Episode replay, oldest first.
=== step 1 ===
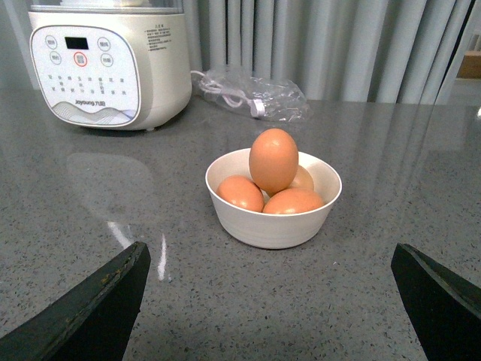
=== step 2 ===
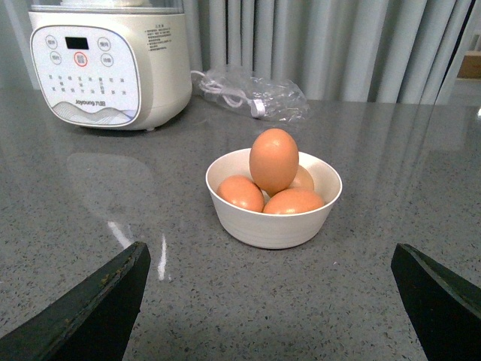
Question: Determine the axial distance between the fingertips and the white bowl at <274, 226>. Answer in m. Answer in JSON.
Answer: {"estimate_m": 0.103}

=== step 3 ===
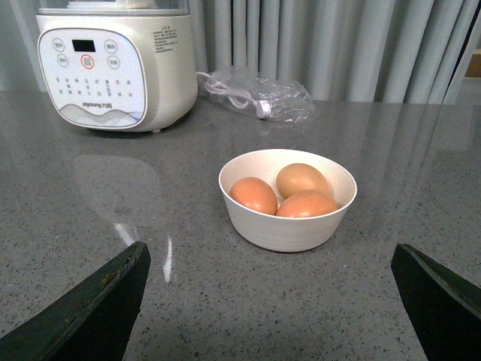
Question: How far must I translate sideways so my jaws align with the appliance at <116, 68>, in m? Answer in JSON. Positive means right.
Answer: {"right_m": -0.174}

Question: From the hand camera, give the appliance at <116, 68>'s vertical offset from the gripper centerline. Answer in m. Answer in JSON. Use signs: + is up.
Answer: {"up_m": 0.006}

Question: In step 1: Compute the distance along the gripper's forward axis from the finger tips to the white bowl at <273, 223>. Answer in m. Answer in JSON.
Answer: {"estimate_m": 0.103}

